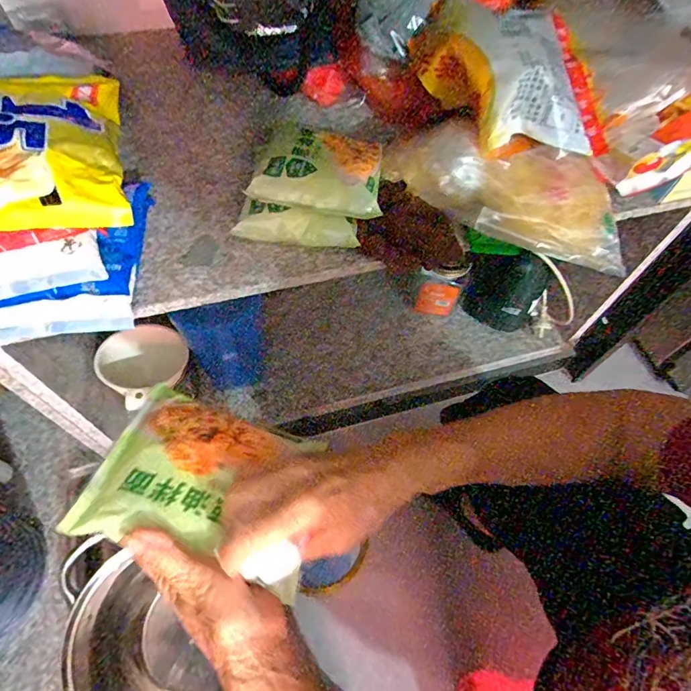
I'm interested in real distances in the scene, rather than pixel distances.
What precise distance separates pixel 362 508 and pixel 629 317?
2.413 ft

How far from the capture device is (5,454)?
0.686 m

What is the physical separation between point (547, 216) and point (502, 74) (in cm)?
14.3

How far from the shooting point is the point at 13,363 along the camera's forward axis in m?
0.458

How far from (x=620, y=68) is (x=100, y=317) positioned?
64.3 centimetres

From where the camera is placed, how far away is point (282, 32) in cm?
57.6

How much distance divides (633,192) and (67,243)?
608mm

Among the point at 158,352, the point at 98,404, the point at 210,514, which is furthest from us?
the point at 158,352

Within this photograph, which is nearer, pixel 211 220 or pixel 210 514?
pixel 210 514

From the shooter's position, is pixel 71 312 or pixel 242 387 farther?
pixel 242 387

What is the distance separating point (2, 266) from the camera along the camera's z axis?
1.214 feet

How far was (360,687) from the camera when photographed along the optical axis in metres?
0.648

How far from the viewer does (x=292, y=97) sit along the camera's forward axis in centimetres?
62.4

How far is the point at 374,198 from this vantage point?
450 mm

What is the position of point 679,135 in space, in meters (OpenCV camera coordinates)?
(0.388, -0.244, 0.528)

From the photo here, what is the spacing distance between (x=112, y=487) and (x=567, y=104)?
535 mm

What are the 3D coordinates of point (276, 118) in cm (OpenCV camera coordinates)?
(-9.0, -29.8, 59.8)

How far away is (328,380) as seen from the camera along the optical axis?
808mm

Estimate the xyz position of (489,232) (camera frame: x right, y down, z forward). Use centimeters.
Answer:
(14.7, -11.5, 46.4)

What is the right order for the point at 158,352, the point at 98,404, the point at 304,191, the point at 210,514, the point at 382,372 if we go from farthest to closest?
the point at 382,372 → the point at 158,352 → the point at 98,404 → the point at 304,191 → the point at 210,514

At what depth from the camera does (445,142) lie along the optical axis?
1.515ft

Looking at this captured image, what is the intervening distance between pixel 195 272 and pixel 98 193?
0.130m

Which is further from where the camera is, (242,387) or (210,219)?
(242,387)
